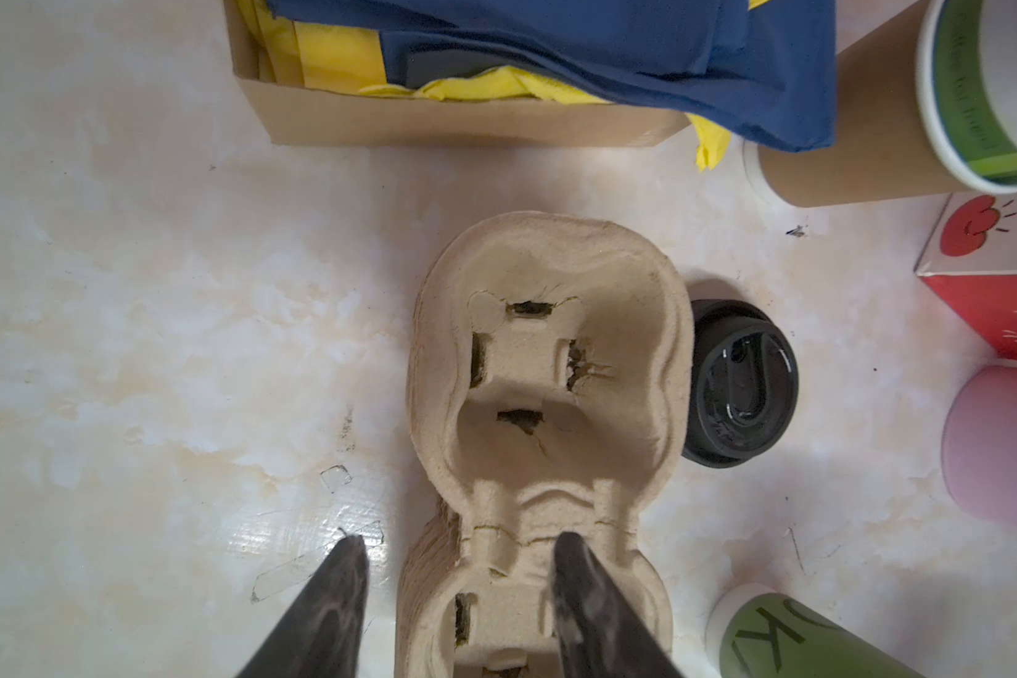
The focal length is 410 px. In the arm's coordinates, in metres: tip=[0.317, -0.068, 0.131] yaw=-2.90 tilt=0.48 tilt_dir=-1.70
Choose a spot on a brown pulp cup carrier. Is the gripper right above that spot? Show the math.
Brown pulp cup carrier: at (549, 365)
Spot straight below the gripper: (426, 484)
Offset right in the picture ≈ 0.062 m
Offset up in the picture ≈ 0.032 m
Picture right, in the arm's axes = (cos(yaw), sin(yaw)) = (cos(-2.90), sin(-2.90)) = (-0.971, -0.239)
Picture up, in the arm's axes = (-sin(yaw), cos(yaw)) = (0.239, -0.971)
Move = offset right × picture right + offset up × picture up = 0.062 × (-0.971, -0.239) + 0.032 × (0.239, -0.971) = (-0.053, -0.046) m
New position = tip + move = (0.317, -0.068) + (-0.053, -0.046) = (0.264, -0.114) m
Length of the move = √((-0.053)² + (-0.046)²) = 0.070 m
Lined up (within 0.02 m)? 0.070 ≥ 0.02, so no
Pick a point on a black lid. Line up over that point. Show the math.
Black lid: at (742, 401)
Spot straight below the gripper: (426, 484)
Offset right in the picture ≈ 0.179 m
Offset up in the picture ≈ 0.009 m
Picture right, in the arm's axes = (cos(yaw), sin(yaw)) = (cos(-2.90), sin(-2.90)) = (-0.971, -0.239)
Picture up, in the arm's axes = (-sin(yaw), cos(yaw)) = (0.239, -0.971)
Move = offset right × picture right + offset up × picture up = 0.179 × (-0.971, -0.239) + 0.009 × (0.239, -0.971) = (-0.172, -0.052) m
New position = tip + move = (0.317, -0.068) + (-0.172, -0.052) = (0.145, -0.120) m
Length of the move = √((-0.172)² + (-0.052)²) = 0.180 m
Lined up before moving (within 0.02 m)? 0.180 ≥ 0.02, so no
